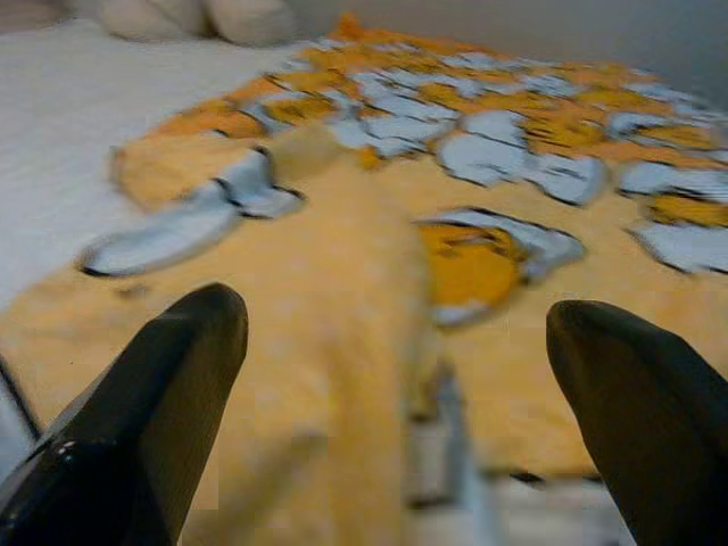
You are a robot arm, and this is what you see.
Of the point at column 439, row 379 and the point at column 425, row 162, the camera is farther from the point at column 425, row 162.
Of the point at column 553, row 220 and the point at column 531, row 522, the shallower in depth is the point at column 531, row 522.
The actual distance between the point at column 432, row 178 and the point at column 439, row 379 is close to 278 mm.
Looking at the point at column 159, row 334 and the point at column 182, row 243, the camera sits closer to the point at column 159, row 334.
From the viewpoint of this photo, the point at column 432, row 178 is 479 mm away.
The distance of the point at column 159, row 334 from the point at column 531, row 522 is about 221 mm.
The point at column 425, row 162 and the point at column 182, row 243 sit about 293 mm from each other.
